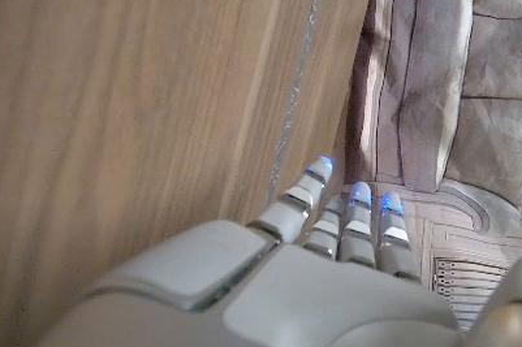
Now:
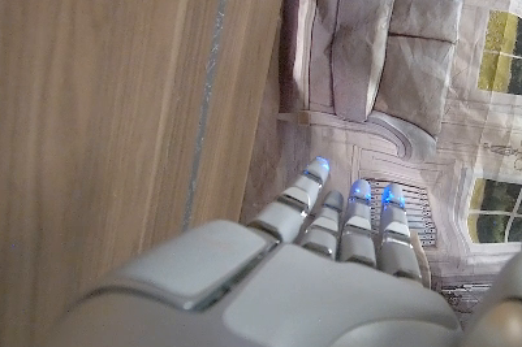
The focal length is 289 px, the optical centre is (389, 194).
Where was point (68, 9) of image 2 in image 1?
[98, 96]
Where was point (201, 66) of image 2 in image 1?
[270, 148]
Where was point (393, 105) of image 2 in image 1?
[467, 172]
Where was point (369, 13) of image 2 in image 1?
[439, 78]
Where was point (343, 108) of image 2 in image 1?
[411, 177]
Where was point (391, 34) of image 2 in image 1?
[464, 97]
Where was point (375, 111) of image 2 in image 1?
[446, 178]
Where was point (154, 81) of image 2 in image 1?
[214, 173]
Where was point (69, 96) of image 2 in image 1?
[86, 219]
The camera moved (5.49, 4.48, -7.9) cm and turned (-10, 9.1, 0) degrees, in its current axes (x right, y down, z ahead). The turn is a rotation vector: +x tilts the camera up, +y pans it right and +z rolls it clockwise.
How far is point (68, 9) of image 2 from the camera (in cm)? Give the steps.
Match in image 1: (98, 96)
Lens distortion: small, but non-square pixels can throw off triangulation
Depth by eye ≈ 16.1 cm
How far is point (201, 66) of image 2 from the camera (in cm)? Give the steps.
Match in image 1: (270, 148)
Lens distortion: small, but non-square pixels can throw off triangulation
Depth by eye ≈ 32.0 cm
